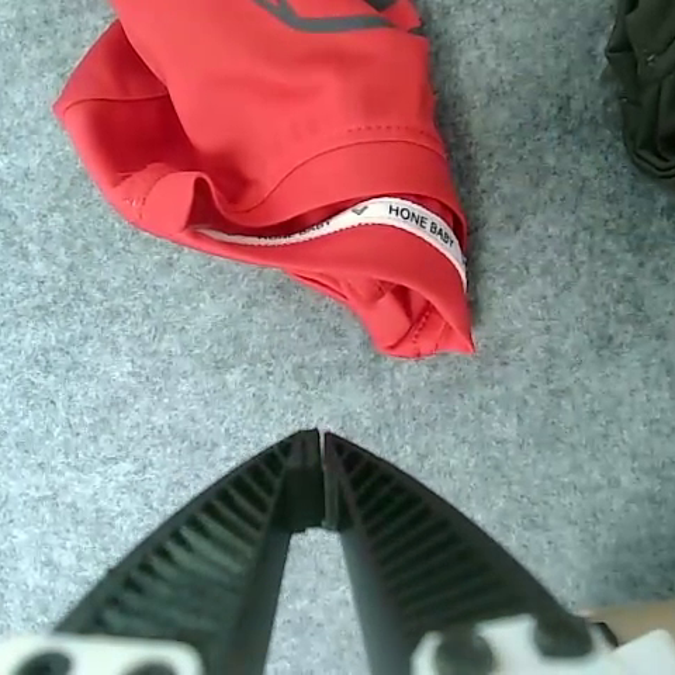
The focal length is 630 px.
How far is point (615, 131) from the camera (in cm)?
22.5
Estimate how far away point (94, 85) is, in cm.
21.8
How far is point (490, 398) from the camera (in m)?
0.246
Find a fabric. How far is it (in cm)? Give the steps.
Pixel: (246, 125)
Edge pixels: (93, 178), (449, 178)
Apparent size = 449 - 93 = 356 px
Actual size: about 11.4 cm
Depth = focal length * actual size / apparent size = 630 * 11.4 / 356 = 20.2 cm
